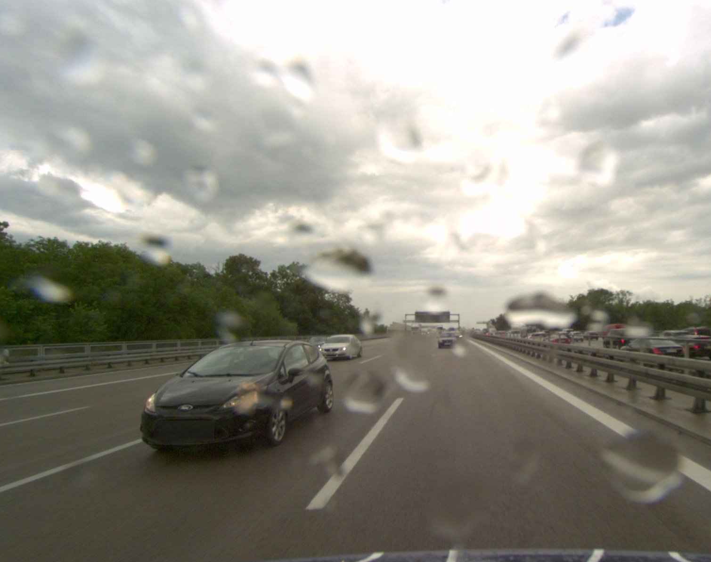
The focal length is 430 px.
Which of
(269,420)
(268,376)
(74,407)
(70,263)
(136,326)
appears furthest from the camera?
(70,263)

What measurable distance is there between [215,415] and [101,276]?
3608cm

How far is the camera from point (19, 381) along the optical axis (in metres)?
20.2

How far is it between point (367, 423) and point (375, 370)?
1058 centimetres

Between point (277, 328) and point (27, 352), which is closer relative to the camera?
point (27, 352)

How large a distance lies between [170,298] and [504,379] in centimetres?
2998

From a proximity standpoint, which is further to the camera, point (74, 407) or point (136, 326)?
point (136, 326)

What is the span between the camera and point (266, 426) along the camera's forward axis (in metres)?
5.84

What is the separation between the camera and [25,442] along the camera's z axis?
836 cm

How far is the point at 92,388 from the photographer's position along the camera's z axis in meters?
16.8

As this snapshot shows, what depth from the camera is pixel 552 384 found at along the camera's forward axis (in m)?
10.5

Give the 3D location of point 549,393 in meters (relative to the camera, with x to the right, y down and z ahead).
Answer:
(4.56, 2.60, 9.09)

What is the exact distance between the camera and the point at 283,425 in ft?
21.0

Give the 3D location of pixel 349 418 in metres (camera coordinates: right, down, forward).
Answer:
(-0.03, 2.65, 8.24)

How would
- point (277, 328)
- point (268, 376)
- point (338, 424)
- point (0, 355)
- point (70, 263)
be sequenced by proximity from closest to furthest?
point (268, 376) < point (338, 424) < point (0, 355) < point (70, 263) < point (277, 328)

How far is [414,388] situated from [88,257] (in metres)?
34.8

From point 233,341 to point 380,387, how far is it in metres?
31.1

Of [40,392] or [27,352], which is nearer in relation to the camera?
[40,392]

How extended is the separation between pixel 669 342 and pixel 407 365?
40.1 ft

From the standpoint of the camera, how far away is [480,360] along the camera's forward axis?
20172 mm

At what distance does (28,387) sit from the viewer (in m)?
18.3

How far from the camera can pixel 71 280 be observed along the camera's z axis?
44109mm

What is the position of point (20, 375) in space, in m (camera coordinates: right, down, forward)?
(-13.79, 4.28, 22.00)
